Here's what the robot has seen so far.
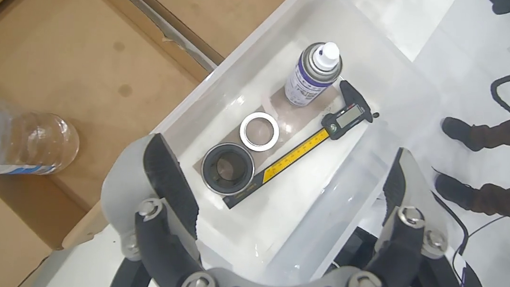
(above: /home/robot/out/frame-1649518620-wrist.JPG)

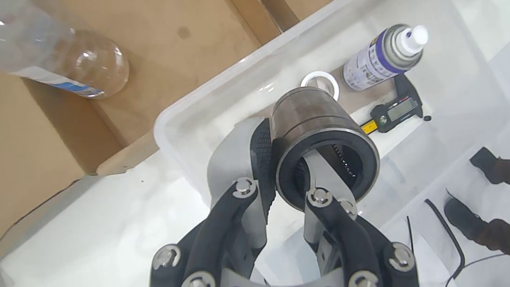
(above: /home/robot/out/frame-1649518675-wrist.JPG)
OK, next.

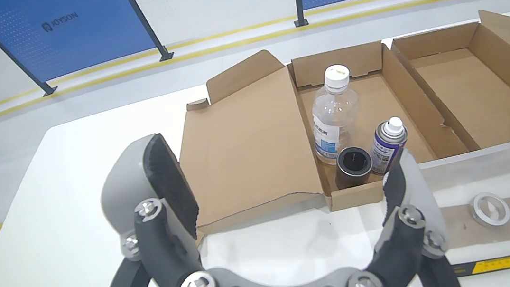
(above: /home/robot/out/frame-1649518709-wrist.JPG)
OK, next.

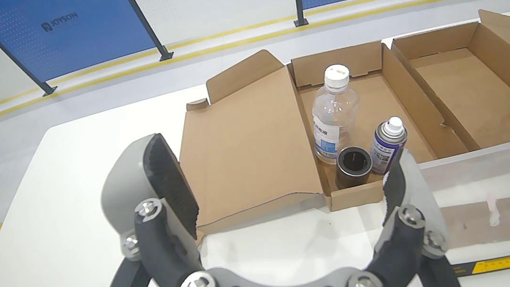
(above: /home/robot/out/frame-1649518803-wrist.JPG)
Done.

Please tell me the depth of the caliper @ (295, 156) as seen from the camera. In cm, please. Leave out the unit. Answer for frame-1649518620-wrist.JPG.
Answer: 29.7
